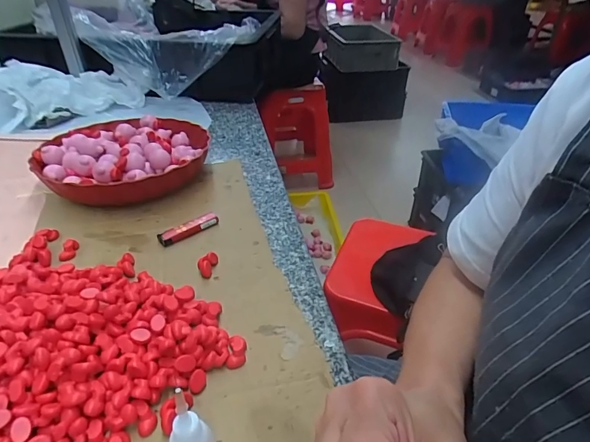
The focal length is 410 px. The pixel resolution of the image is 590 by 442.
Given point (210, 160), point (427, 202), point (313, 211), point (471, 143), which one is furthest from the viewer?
point (313, 211)

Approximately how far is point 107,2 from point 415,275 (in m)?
1.077

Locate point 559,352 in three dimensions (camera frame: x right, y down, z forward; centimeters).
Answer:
(12.9, 6.5, 20.4)

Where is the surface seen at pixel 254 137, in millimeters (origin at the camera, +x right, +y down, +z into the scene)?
(-76, -155, 749)

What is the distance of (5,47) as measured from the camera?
0.886 metres

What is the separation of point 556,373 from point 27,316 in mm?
385

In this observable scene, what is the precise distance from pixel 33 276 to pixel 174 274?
5.31 inches

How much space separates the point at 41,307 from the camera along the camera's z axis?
13.36 inches

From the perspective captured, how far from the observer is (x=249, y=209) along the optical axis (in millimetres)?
554

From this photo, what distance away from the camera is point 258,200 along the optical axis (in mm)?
573

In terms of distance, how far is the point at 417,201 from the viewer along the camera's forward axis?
1.729 metres

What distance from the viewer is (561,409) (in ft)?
0.660

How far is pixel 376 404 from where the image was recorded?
0.202 metres

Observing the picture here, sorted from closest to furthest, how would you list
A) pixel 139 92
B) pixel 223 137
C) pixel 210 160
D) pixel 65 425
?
pixel 65 425
pixel 210 160
pixel 223 137
pixel 139 92

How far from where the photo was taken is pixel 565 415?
0.200m

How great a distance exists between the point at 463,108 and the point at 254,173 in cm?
129.1

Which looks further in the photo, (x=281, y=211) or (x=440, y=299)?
(x=281, y=211)

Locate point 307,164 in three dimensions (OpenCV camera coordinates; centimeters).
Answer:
(6.4, -29.9, 213.8)

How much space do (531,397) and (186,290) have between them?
290 mm

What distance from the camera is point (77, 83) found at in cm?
84.6

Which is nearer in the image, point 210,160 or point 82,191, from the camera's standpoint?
point 82,191

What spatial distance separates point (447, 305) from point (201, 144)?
0.426 metres

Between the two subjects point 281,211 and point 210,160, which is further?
point 210,160
